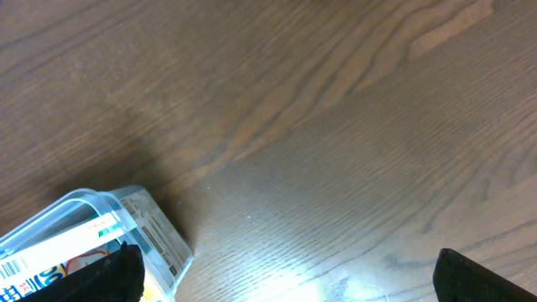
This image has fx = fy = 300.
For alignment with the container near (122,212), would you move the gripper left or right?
left
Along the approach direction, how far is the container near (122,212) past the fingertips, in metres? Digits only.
0.150
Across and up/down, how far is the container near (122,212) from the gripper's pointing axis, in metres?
left by 0.151, down by 0.080
